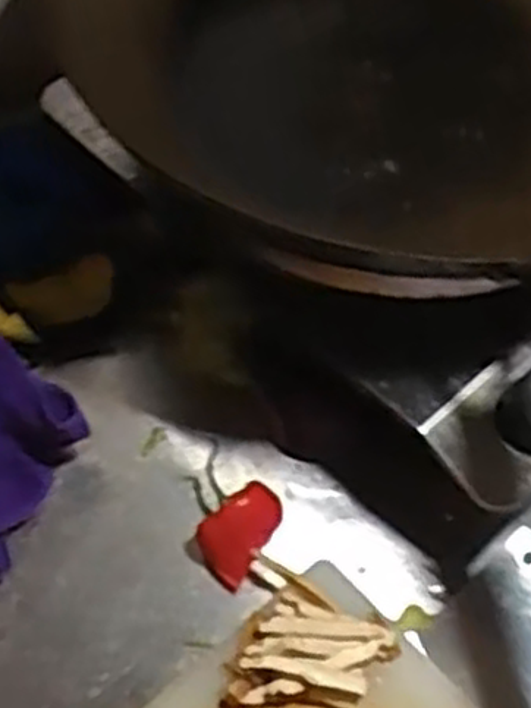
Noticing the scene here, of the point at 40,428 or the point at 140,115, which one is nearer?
the point at 40,428

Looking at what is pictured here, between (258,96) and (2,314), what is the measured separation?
8.55 inches

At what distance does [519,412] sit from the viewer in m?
0.523

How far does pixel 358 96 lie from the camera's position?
25.61 inches

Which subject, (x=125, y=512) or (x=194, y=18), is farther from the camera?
(x=194, y=18)

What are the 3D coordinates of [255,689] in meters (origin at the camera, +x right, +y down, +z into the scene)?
(-0.004, 0.161, 0.493)

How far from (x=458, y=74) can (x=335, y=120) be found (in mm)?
84

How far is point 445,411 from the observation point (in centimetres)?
52.7

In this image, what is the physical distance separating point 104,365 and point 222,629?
0.188 m

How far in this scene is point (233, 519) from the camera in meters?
0.554

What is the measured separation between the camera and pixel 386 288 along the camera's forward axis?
55.3 centimetres

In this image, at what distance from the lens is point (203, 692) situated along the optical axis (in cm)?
50.4

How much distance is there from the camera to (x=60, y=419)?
0.568 m

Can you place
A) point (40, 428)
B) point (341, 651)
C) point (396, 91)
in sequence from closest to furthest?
point (341, 651) < point (40, 428) < point (396, 91)

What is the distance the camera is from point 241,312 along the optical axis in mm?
612

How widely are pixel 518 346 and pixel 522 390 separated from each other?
0.105 feet

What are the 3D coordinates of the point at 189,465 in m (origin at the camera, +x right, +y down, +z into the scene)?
(-0.043, 0.065, 0.599)

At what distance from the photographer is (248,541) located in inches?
21.94

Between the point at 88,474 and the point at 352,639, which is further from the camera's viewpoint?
the point at 88,474

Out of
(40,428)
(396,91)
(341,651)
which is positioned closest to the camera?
(341,651)

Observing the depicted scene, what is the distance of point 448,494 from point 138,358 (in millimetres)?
206

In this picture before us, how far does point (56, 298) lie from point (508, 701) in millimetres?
358

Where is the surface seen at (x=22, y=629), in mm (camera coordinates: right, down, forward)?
(-126, 144, 543)
